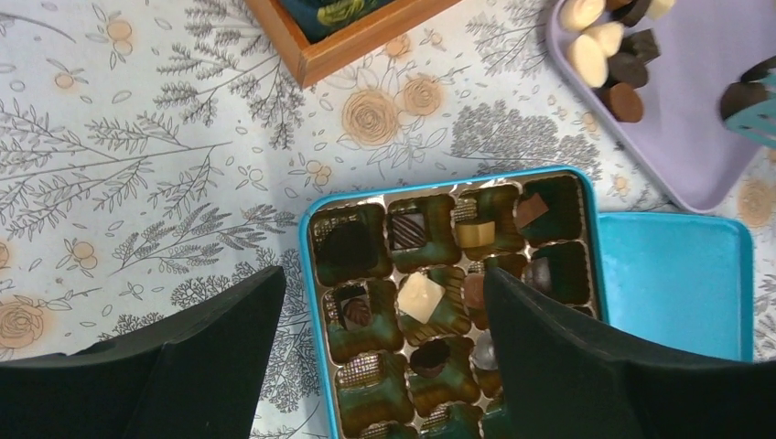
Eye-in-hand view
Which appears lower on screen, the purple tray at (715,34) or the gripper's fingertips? The gripper's fingertips.
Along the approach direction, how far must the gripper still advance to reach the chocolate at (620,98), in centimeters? 18.1 centimeters.
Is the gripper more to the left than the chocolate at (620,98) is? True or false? True.
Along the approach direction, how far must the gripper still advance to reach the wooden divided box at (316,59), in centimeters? 12.6 centimeters.
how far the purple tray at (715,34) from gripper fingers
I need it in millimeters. 392 millimeters.
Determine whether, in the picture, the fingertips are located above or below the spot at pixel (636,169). Below.
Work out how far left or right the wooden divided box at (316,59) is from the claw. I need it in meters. Left 0.039 meters.
